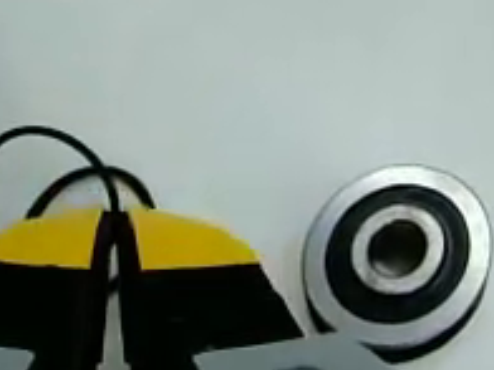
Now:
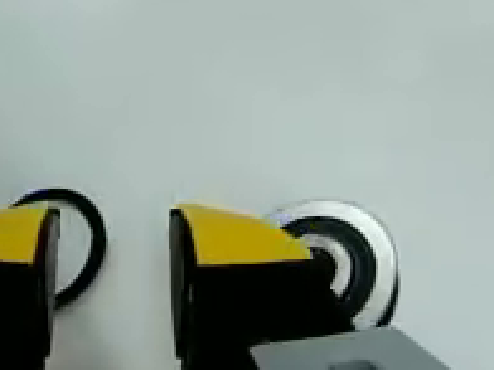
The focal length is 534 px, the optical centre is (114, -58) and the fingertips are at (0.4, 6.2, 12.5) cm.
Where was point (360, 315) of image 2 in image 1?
[456, 290]
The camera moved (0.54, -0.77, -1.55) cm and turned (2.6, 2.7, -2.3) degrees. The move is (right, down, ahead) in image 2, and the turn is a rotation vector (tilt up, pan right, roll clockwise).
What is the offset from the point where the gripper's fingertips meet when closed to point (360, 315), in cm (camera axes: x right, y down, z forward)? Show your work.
Match in image 1: (456, 290)
Lens distortion: too large to triangulate
Estimated depth ≈ 8.8 cm
Right of the camera ≈ 5.5 cm
Down from the camera ≈ 8.3 cm
Offset = (right, down, depth) - fingertips = (5.5, 8.3, 8.8) - (0.4, 6.2, 12.5) = (5.1, 2.1, -3.7) cm
Between the fingers? no
